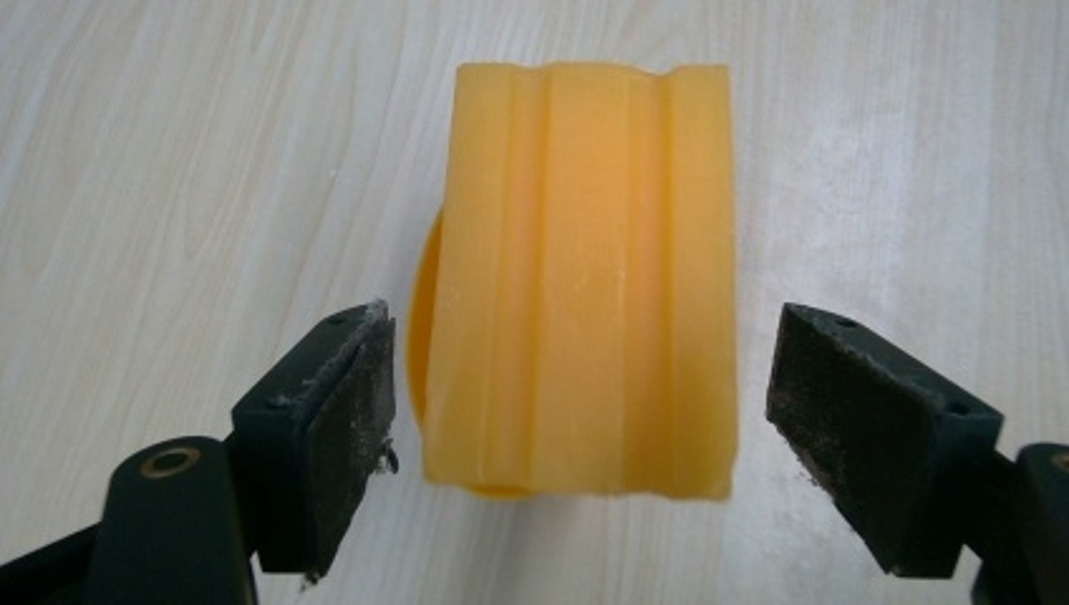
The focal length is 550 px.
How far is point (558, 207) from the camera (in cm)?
13.1
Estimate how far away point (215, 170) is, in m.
0.239
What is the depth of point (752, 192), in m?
0.219
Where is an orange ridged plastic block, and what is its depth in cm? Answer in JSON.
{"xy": [581, 270], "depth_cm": 12.8}
